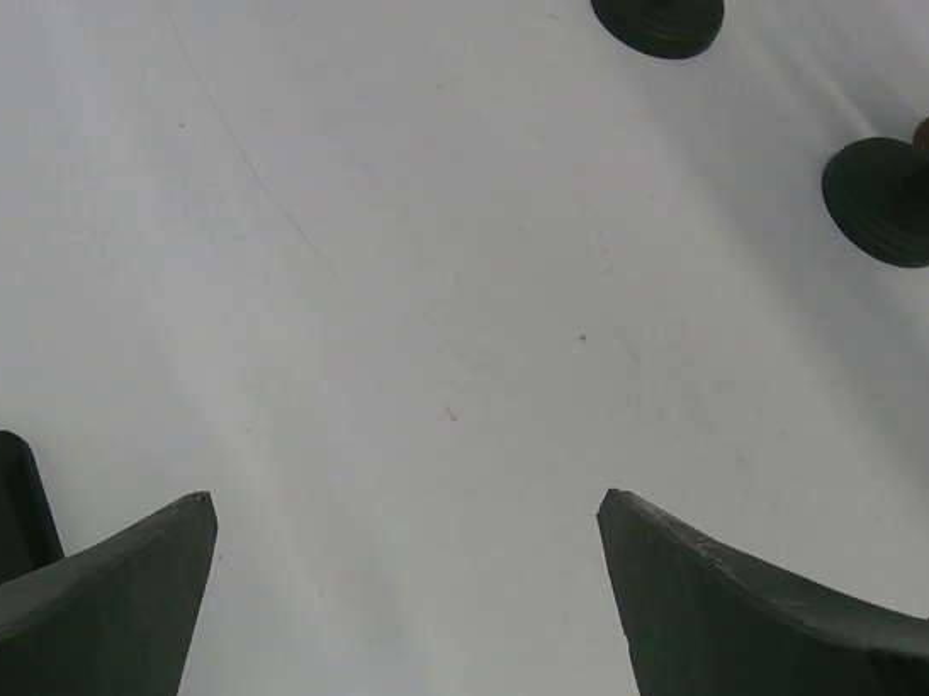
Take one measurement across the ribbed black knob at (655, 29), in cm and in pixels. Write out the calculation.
Actual size ~ 9.3 cm
Endpoints: (608, 29), (719, 29)
Size in pixels = 719 - 608 = 111 px
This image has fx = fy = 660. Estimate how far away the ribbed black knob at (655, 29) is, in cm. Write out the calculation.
Depth = focal length * actual size / size in pixels = 660 * 9.3 / 111 = 55.3 cm
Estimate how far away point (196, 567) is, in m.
0.137
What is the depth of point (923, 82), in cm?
56.6
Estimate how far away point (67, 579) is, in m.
0.095
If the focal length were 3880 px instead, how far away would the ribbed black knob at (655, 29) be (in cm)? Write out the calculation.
Depth = focal length * actual size / size in pixels = 3880 * 9.3 / 111 = 325.1 cm
